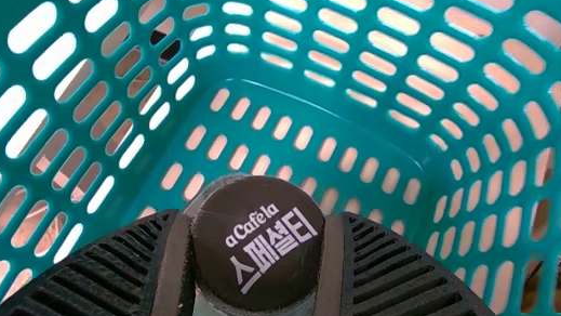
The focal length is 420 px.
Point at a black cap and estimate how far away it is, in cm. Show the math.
Pixel: (257, 228)
Opposite edges: (257, 176), (257, 312)
Apparent size = 312 - 176 = 136 px
Physical size ≈ 3.8 cm
Distance = focal length × physical size / apparent size = 420 × 3.8 / 136 = 11.7 cm
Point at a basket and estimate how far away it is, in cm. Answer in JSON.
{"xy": [435, 82], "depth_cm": 26.1}
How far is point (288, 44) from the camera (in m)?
0.291
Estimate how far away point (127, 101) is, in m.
0.245
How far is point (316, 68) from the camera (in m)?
0.300
